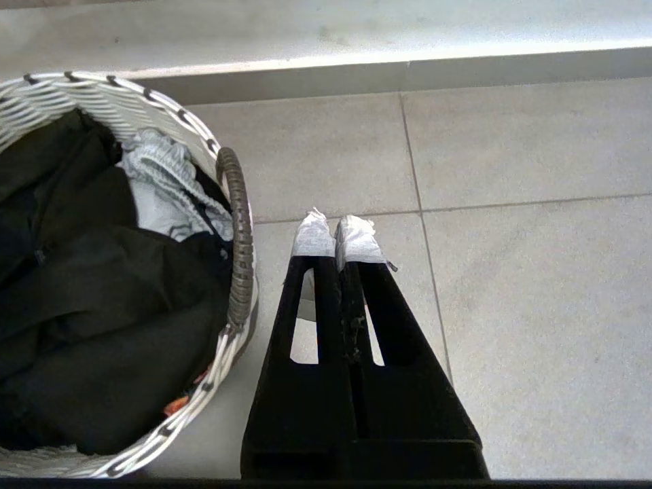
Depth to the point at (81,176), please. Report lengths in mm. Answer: About 443 mm
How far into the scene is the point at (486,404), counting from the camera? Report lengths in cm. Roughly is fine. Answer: About 69 cm
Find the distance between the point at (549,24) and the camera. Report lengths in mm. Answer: About 783 mm
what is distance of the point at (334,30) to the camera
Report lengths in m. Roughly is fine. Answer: About 0.76 m
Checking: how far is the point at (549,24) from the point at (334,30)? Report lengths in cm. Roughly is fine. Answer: About 37 cm
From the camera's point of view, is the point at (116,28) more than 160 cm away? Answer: Nope
